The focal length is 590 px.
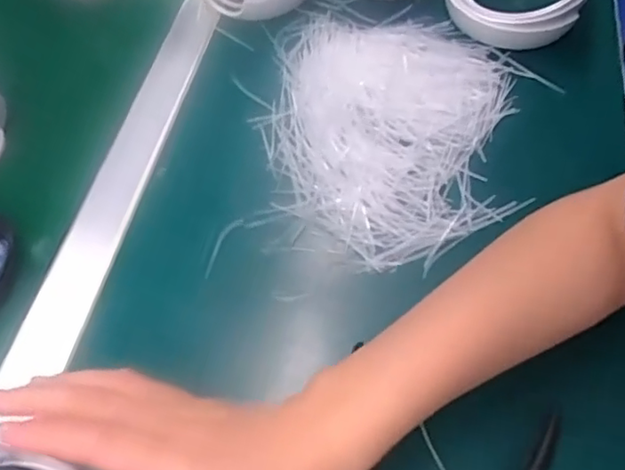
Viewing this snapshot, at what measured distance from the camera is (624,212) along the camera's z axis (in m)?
0.311

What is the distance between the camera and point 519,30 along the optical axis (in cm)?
46.8

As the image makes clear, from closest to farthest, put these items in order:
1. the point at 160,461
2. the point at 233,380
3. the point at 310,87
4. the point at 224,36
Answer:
the point at 160,461 → the point at 233,380 → the point at 310,87 → the point at 224,36

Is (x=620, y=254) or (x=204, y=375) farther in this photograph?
(x=204, y=375)

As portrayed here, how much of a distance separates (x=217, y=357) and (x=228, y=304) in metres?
0.035

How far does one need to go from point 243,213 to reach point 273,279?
58 mm

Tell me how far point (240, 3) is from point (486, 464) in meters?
0.410

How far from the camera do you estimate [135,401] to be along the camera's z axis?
0.860 feet

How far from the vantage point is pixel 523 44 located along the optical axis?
0.483 m

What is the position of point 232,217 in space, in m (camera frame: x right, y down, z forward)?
(-0.058, -0.013, 0.424)

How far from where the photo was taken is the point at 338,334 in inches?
14.89

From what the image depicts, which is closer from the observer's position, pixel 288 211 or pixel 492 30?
pixel 288 211

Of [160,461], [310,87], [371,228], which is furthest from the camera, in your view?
[310,87]

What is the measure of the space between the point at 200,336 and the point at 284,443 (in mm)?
139

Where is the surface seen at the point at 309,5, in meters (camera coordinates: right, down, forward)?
(-0.003, -0.213, 0.531)

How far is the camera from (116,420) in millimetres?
249

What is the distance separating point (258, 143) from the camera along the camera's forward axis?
453mm

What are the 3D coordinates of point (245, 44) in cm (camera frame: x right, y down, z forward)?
(-6.0, -17.1, 51.2)

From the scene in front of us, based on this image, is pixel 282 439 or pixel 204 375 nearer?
pixel 282 439

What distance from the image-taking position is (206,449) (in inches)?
9.64

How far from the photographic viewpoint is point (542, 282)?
0.316m

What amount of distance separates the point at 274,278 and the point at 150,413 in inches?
6.17

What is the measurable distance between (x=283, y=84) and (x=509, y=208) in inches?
8.06
